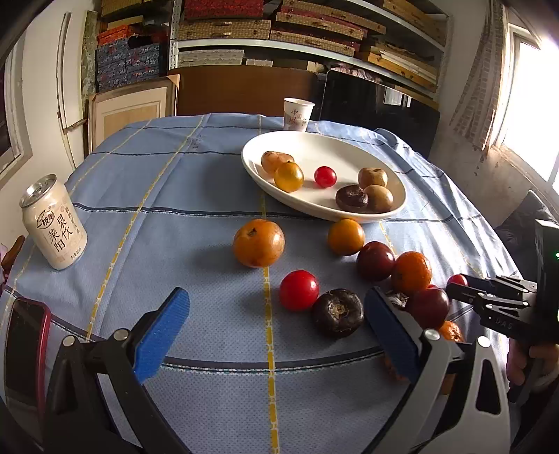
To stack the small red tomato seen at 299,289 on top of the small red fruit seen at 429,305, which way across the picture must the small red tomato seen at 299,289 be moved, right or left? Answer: Right
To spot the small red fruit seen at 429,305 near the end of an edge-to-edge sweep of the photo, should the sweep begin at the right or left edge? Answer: Left
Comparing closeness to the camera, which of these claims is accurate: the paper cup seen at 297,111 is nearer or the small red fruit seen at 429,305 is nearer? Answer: The small red fruit is nearer
